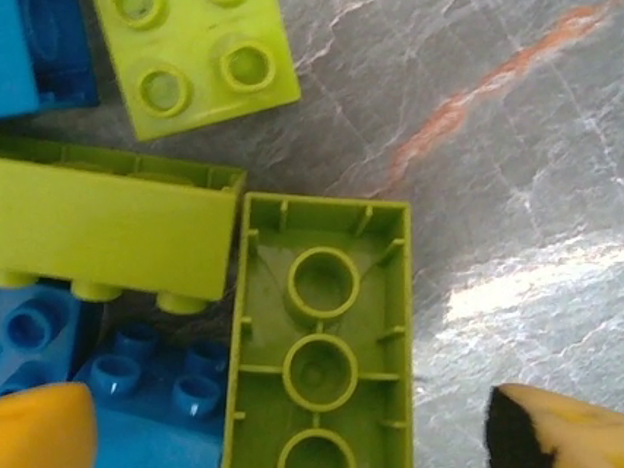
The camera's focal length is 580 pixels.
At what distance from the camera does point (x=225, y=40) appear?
10.0 cm.
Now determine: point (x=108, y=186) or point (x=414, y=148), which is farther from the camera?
Point (x=414, y=148).
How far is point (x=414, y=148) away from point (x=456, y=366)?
5.3 cm.
